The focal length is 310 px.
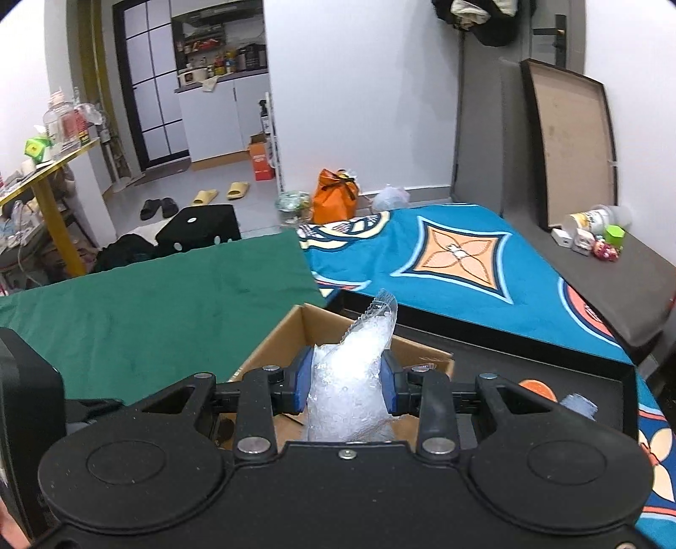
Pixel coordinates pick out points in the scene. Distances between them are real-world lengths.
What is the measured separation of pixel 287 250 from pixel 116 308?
34.0cm

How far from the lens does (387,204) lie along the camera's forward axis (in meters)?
1.36

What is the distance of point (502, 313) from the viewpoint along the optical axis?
0.39m

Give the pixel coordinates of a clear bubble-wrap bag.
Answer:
(350, 380)

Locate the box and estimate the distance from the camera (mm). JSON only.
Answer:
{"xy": [270, 350], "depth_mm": 266}

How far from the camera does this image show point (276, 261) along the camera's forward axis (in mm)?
528

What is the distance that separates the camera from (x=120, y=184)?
2.34 m

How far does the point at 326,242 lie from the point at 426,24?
4.186 feet

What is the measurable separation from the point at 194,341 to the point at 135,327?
129 mm

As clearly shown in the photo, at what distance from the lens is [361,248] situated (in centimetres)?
53.0

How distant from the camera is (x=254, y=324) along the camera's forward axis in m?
0.42

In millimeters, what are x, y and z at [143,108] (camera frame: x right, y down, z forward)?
(-1983, -1650, 2241)

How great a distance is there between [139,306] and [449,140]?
1.57m

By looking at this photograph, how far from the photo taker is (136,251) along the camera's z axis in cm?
109.4

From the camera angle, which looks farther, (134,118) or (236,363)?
(134,118)

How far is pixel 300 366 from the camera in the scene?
4.27 inches

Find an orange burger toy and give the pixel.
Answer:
(537,388)

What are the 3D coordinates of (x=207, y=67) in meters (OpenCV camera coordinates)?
(-1.169, -1.763, 2.007)

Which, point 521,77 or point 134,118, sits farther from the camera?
point 134,118

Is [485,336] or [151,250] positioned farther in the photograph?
[151,250]
